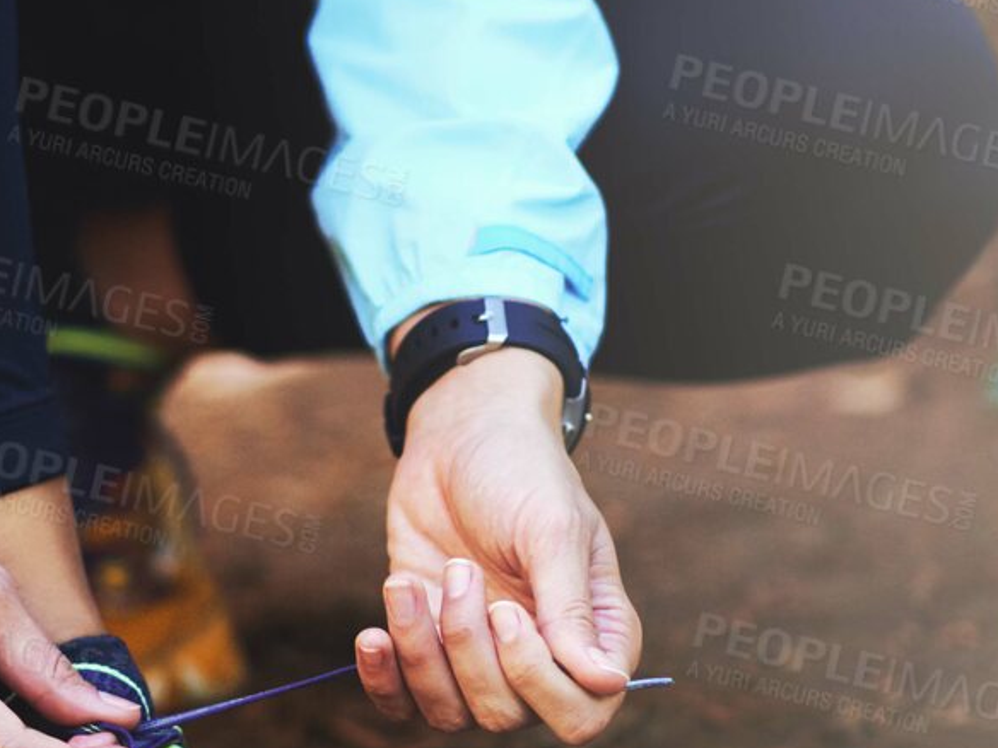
Could you estimate how far pixel column 566, row 552 is from the camera?
1: 848 millimeters 2: 1406 millimeters
1
How far off is pixel column 942, row 202 from whoever took this picture?
1: 3380 millimeters 2: 5897 millimeters 3: 1938 millimeters 4: 1111 millimeters
4
Tell me the distance between the camera and the wristwatch seen at column 474, row 338.
1: 903 millimeters 2: 1295 millimeters
1
Please report the distance between the lens and pixel column 535, row 338.
1: 1615 millimeters 2: 904 millimeters
2
What distance separates the wristwatch seen at column 474, row 338 from pixel column 566, row 552?
1: 90 millimeters 2: 151 millimeters
1
Give the depth of pixel column 739, row 291 relative to the camera.
1: 237 millimeters 2: 516 millimeters 3: 2432 millimeters 4: 1120 millimeters
4
